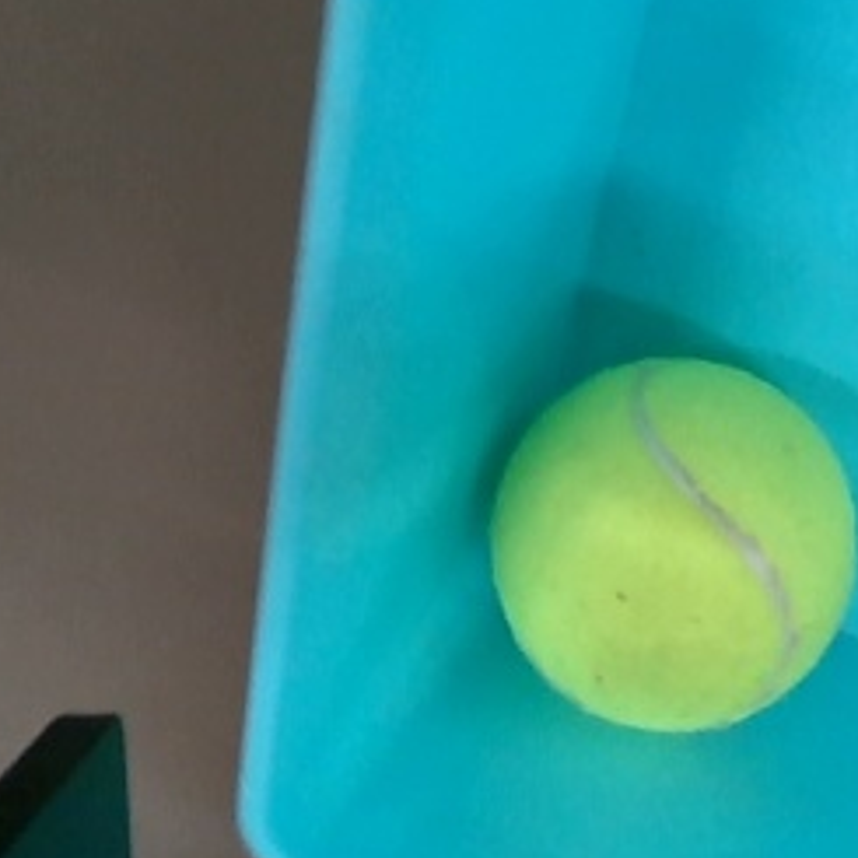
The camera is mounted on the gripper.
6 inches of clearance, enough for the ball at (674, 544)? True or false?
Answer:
true
